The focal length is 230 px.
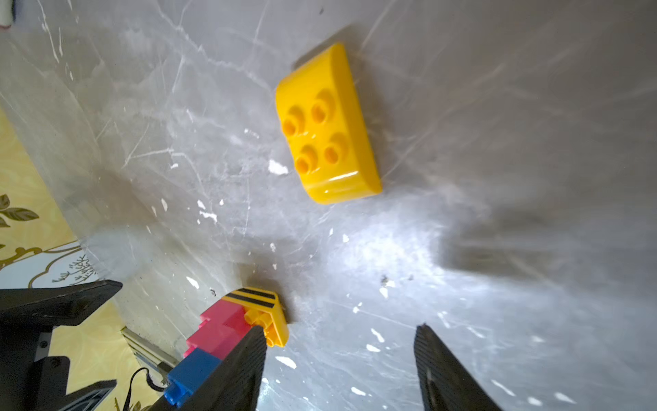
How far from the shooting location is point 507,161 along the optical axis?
8.9 cm

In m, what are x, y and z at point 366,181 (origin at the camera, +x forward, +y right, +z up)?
(0.104, 0.015, 0.010)

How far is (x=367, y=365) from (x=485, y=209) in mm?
136

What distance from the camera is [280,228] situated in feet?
0.542

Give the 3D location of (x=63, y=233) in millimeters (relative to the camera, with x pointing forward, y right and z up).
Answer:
(510, -600, -56)

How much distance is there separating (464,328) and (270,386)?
0.808ft

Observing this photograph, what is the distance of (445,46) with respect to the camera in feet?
0.283

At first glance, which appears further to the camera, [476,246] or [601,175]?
[476,246]

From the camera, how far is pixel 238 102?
0.144 metres

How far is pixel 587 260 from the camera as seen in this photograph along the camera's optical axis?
0.087 metres

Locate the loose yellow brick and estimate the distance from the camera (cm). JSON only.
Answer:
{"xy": [329, 124], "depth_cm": 9.9}

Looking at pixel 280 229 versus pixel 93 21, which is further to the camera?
pixel 93 21

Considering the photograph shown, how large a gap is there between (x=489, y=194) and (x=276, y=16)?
4.95 inches

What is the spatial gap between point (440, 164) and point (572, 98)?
43 millimetres

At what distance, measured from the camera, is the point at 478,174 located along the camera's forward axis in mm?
95

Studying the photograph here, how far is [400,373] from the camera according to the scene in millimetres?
157

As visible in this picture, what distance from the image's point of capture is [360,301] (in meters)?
0.152
